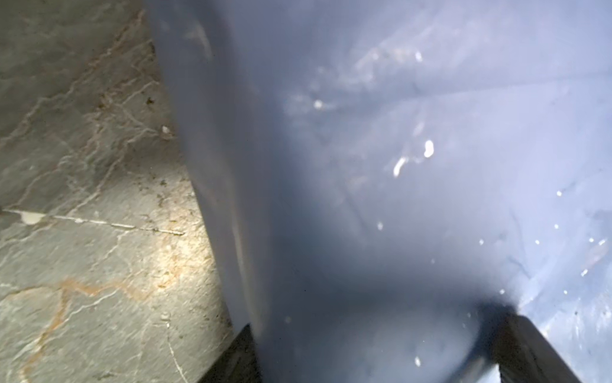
Q1. How far from the camera would you say pixel (248, 343) is? No need to be exact. Don't use digits.
A1. Nine centimetres

Q2. the depth at pixel (73, 173)? No need to be exact. Don't use digits.
A2. Twelve centimetres

Q3. Let me know the depth of pixel (38, 316). No need to be exact. Don't use digits.
A3. Thirteen centimetres

Q4. Can you tell if pixel (211, 252) is closer to the camera than pixel (66, 40)?
A4. Nope

Q5. How far off is pixel (211, 252) from pixel (38, 316)? No need to be exact. Don't use digits.
A5. Four centimetres

Q6. Are the camera and pixel (11, 260) separated by more than 7 centimetres?
A6. Yep

